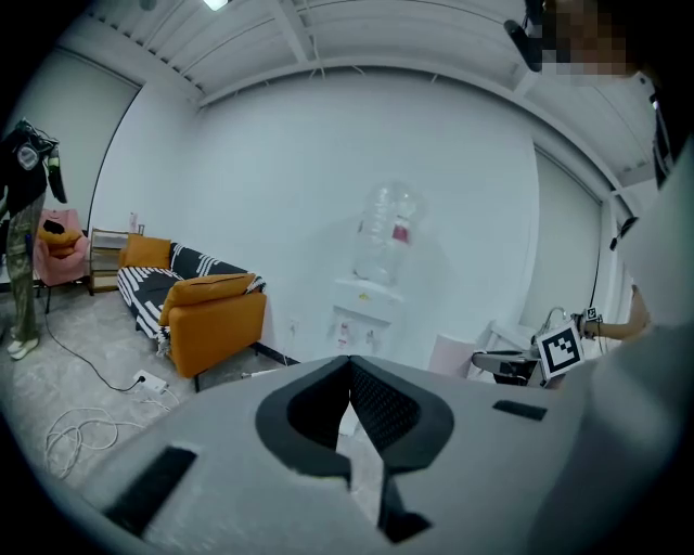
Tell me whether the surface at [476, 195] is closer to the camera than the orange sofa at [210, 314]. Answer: No.
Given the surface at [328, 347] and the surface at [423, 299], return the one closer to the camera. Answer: The surface at [328, 347].
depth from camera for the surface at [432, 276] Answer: Approx. 92 cm.
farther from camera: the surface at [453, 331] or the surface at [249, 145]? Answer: The surface at [249, 145].
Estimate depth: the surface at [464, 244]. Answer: Approx. 87 cm.
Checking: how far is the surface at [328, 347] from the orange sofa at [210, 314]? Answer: Approx. 64 cm.
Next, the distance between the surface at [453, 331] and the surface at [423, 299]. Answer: Approx. 30 cm.
